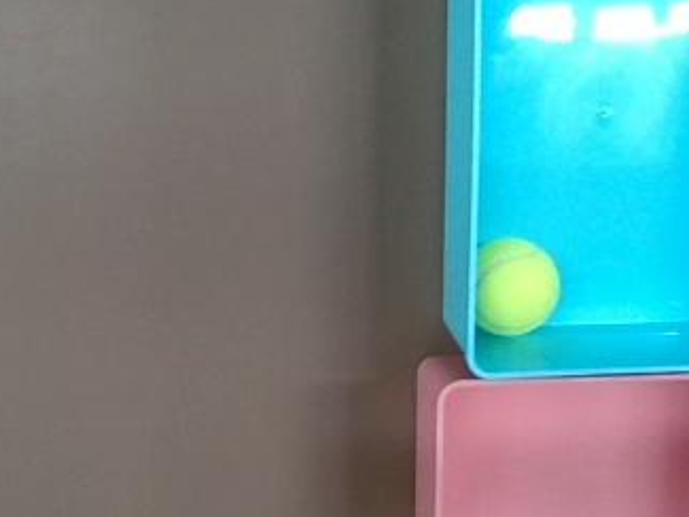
the spot at x=221, y=153 depth (from camera) (inches):
22.5
lens-to-spot at x=119, y=409 distance (inches):
23.0
the spot at x=221, y=153 → the spot at x=206, y=225 length (inches):
2.0
camera depth of the spot at x=579, y=513 (inches):
25.1
measured depth of the spot at x=107, y=18 (inches):
21.7
the spot at x=136, y=352 camera range (inches):
22.9
the spot at x=113, y=183 distance from viewpoint (inches):
22.3
